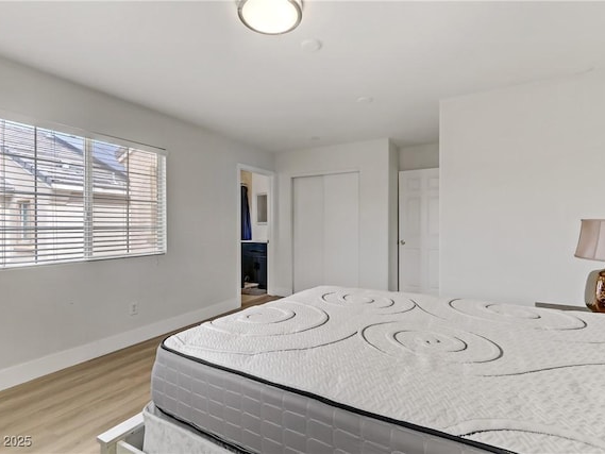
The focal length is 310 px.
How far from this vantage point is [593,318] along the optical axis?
4.80ft

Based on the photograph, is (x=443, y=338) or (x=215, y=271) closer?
(x=443, y=338)

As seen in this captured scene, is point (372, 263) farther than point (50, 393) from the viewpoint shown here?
Yes

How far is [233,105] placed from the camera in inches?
125

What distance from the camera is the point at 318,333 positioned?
1.28 meters

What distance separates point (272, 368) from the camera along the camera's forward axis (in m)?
0.99

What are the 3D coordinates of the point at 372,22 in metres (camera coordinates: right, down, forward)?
(0.42, -1.22, 1.87)

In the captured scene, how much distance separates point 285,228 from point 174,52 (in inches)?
126

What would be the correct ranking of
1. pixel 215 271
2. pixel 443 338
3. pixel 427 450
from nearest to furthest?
pixel 427 450 → pixel 443 338 → pixel 215 271

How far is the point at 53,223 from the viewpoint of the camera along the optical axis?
2560 millimetres

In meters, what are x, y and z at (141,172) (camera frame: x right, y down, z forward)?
(-1.62, -0.55, 3.23)

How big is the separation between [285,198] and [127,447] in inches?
164

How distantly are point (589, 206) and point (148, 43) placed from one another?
3472 mm

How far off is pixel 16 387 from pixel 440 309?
2.93 m

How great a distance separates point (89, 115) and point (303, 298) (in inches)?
98.3

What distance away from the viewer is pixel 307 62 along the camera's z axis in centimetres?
231

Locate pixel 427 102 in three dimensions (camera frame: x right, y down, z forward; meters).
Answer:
(1.24, -1.22, 3.05)

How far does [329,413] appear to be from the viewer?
811 mm

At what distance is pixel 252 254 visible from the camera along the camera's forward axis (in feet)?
19.5

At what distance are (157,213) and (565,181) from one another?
150 inches

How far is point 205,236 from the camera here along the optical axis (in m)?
3.95

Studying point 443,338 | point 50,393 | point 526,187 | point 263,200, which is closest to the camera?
point 443,338

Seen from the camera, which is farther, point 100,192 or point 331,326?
point 100,192
